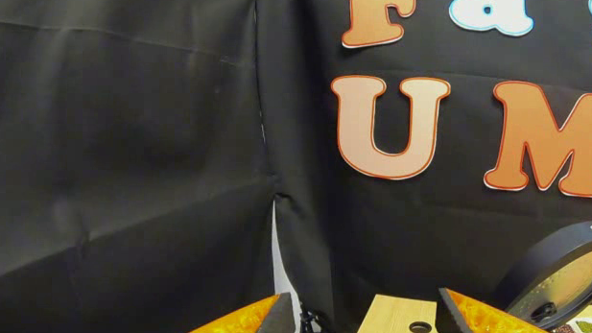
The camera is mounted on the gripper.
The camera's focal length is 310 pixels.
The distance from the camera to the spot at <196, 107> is 28.0 in.
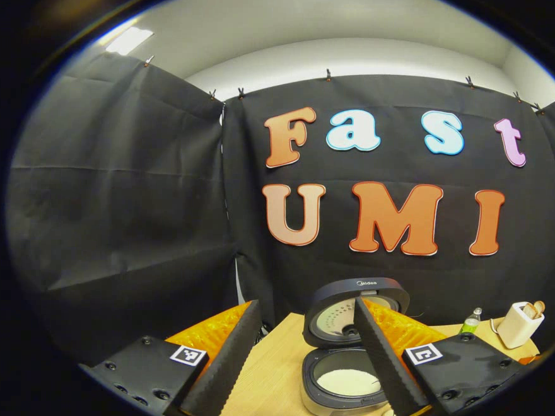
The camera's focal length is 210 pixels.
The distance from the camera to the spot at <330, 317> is 14.0 in.
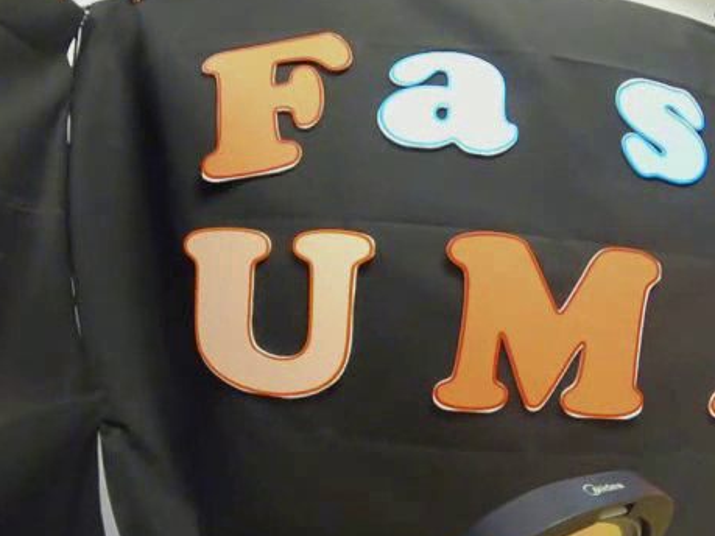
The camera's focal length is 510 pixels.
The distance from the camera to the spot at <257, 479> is 32.9 in.
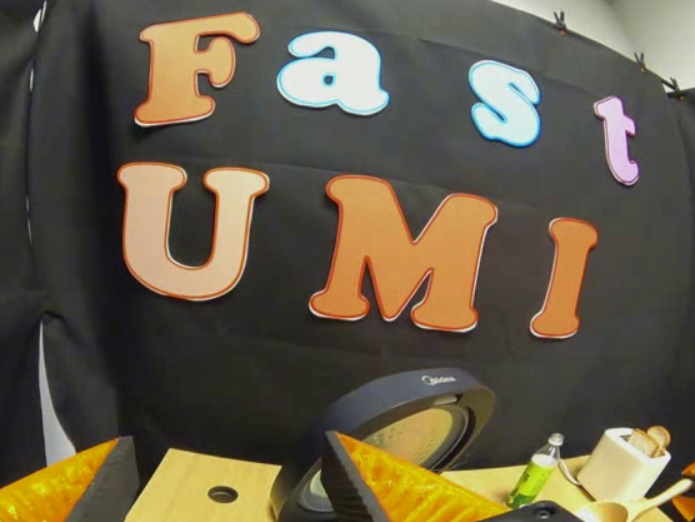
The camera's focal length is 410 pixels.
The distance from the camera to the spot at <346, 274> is 31.7 in.
